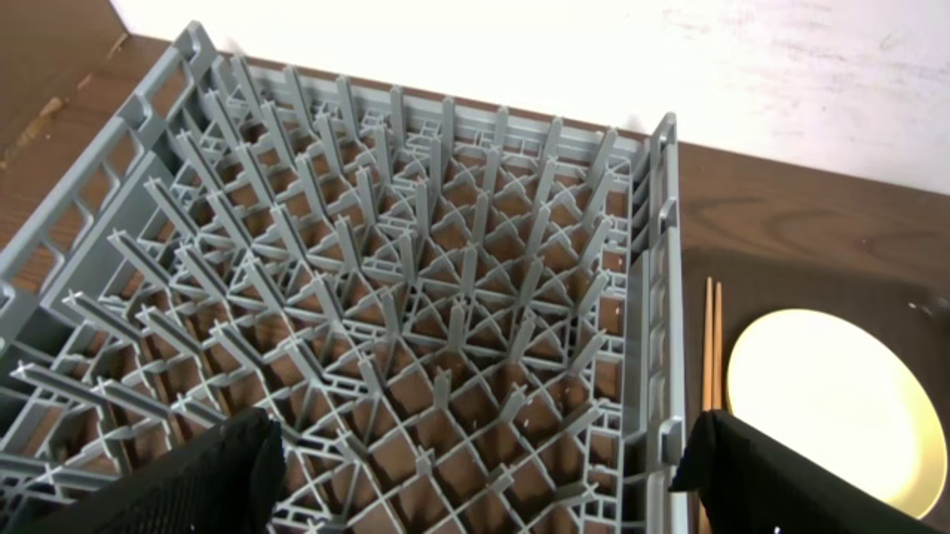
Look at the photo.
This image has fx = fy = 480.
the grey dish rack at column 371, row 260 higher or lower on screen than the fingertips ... Higher.
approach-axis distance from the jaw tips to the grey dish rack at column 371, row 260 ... 0.342 meters.
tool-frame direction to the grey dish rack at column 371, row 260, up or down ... Down.
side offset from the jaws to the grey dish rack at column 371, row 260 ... 0.101 meters to the left.
